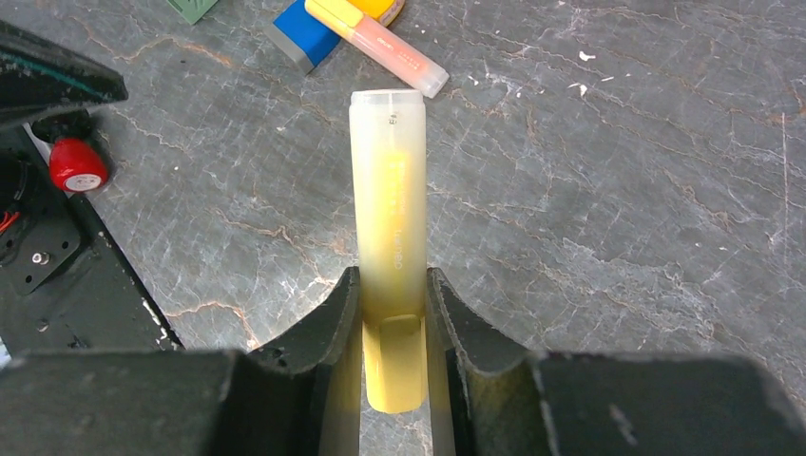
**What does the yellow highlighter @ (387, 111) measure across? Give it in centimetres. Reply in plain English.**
The physical width of the yellow highlighter @ (387, 111) comes out to 2 cm.

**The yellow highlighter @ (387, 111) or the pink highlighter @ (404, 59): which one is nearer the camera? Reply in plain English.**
Of the pink highlighter @ (404, 59) and the yellow highlighter @ (387, 111), the one nearer the lens is the yellow highlighter.

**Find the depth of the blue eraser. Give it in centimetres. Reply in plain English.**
The blue eraser appears at a camera distance of 31 cm.

